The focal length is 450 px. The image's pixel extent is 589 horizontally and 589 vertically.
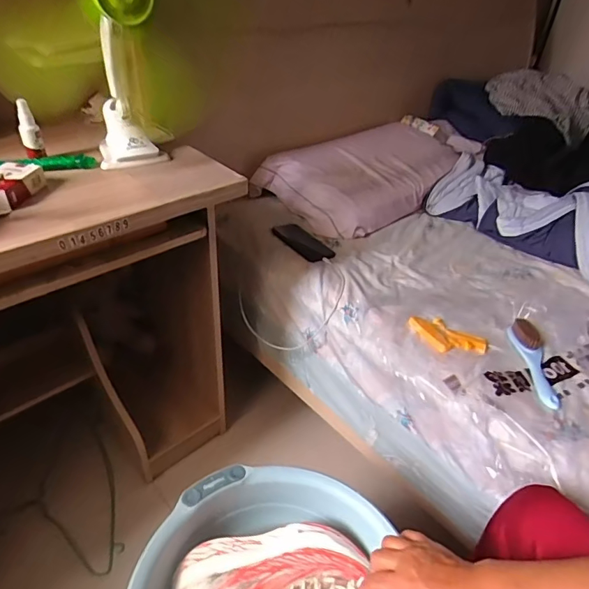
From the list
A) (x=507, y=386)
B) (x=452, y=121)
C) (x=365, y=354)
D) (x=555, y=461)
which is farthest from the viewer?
(x=452, y=121)

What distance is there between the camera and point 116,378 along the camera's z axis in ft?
4.350

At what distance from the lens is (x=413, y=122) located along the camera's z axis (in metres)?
1.456

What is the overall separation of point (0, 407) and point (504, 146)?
4.946ft

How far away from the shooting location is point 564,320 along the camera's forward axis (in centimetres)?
88.2

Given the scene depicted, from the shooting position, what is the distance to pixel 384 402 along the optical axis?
35.21 inches

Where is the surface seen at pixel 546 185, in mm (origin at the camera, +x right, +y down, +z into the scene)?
(759, -329, 1354)

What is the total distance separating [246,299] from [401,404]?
44.4 cm

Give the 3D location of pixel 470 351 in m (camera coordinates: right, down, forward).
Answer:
(0.323, 0.105, 0.826)

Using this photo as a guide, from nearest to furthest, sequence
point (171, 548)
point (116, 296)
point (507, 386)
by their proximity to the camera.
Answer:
point (171, 548), point (507, 386), point (116, 296)

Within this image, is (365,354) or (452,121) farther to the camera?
(452,121)

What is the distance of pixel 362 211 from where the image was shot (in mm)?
1126

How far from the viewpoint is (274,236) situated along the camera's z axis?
110.0cm

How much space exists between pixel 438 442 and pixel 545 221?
2.049 ft

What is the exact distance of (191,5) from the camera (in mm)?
1073

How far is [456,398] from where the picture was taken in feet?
2.485

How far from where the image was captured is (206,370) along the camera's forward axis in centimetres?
118.7

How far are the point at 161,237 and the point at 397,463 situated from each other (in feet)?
2.108

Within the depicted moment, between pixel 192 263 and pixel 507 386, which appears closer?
pixel 507 386

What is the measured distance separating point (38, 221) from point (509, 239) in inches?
40.35

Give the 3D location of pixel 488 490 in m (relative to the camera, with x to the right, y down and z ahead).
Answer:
(0.332, 0.336, 0.771)

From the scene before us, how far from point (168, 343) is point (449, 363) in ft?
2.902

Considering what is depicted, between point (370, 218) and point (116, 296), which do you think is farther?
point (116, 296)
